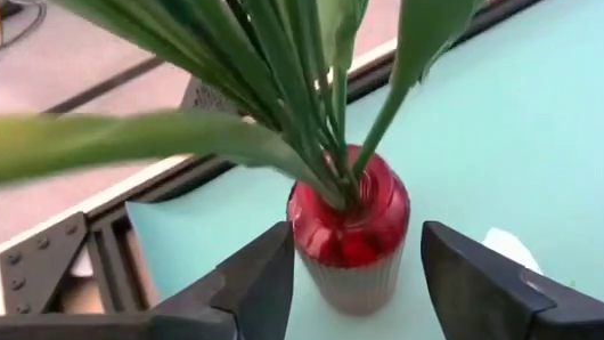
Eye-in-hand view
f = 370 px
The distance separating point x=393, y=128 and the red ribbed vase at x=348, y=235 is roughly 18.1 cm.
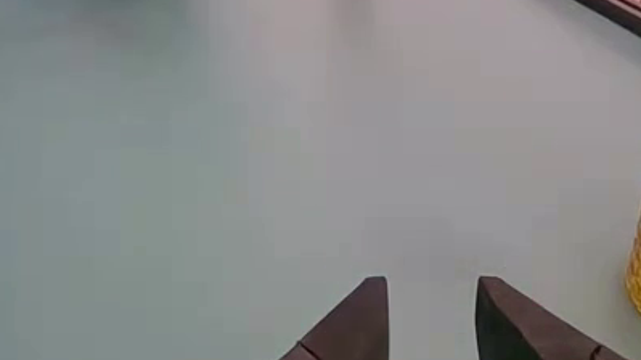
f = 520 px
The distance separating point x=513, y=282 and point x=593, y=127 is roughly 14.1 cm.
